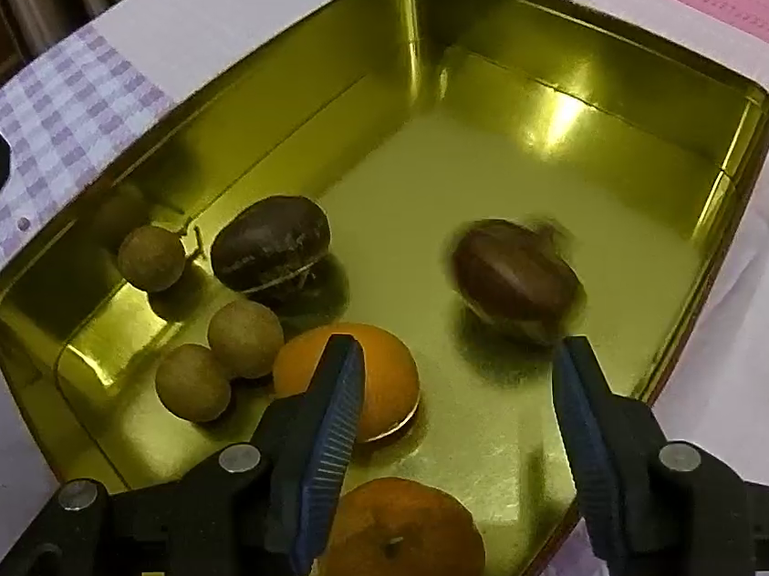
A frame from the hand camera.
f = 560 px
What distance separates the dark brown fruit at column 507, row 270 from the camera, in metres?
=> Roughly 0.16 m from the viewpoint.
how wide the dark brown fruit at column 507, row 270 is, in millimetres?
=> Just about 39 mm.
